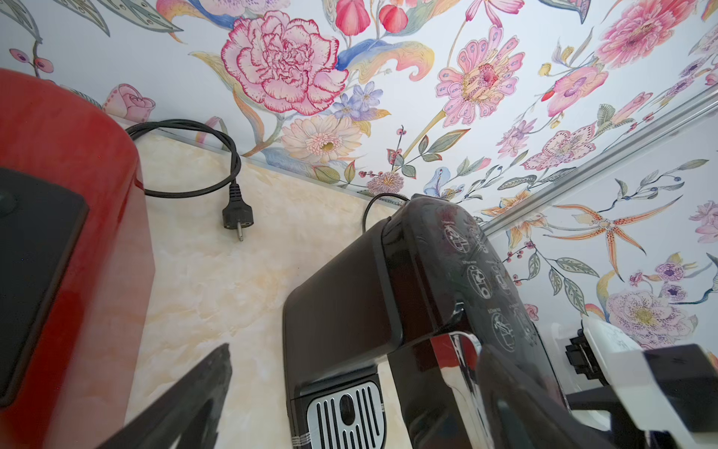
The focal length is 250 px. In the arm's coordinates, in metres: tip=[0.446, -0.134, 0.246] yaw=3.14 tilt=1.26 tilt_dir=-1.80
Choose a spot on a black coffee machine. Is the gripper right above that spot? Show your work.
Black coffee machine: at (420, 283)
Going straight down, the gripper lands at: (217, 416)
Gap right in the image ~ 0.065 m
Gap up in the image ~ 0.056 m
Image right, in the arm's axes = (cos(yaw), sin(yaw)) = (cos(3.14), sin(3.14)) = (-1.000, 0.002)
Image up, in the arm's axes = (-sin(yaw), cos(yaw)) = (-0.002, -1.000)
Move = gap right * image right + gap up * image up = 0.065 * (-1.000, 0.002) + 0.056 * (-0.002, -1.000) = (-0.065, -0.056) m
New position = tip + move = (0.446, -0.134) + (-0.065, -0.056) = (0.381, -0.190) m
Distance to move = sqrt((-0.065)**2 + (-0.056)**2) = 0.086 m
Lined up (within 0.02 m)? 0.086 >= 0.02, so no
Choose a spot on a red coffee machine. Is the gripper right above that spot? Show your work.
Red coffee machine: at (76, 247)
Going straight down, the gripper lands at: (217, 416)
Gap right in the image ~ -0.106 m
Gap up in the image ~ 0.036 m
Image right, in the arm's axes = (cos(yaw), sin(yaw)) = (cos(3.14), sin(3.14)) = (-1.000, 0.002)
Image up, in the arm's axes = (-sin(yaw), cos(yaw)) = (-0.002, -1.000)
Move = gap right * image right + gap up * image up = -0.106 * (-1.000, 0.002) + 0.036 * (-0.002, -1.000) = (0.106, -0.036) m
New position = tip + move = (0.446, -0.134) + (0.106, -0.036) = (0.552, -0.170) m
Distance to move = sqrt(0.106**2 + (-0.036)**2) = 0.112 m
Lined up (within 0.02 m)? 0.112 >= 0.02, so no
